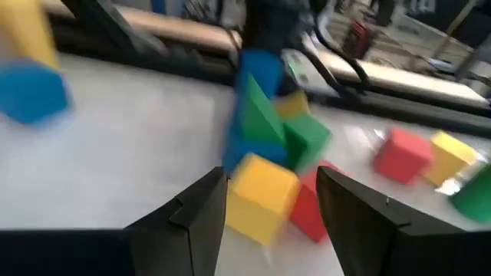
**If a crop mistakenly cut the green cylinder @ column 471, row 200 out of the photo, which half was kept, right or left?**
left

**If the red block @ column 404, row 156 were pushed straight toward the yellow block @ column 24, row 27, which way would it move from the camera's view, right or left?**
left

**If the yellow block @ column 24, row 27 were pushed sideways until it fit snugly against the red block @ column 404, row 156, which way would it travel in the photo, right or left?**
right

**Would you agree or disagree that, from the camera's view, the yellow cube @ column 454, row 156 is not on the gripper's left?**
agree

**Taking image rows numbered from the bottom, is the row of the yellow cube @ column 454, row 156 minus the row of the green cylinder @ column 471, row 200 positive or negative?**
positive

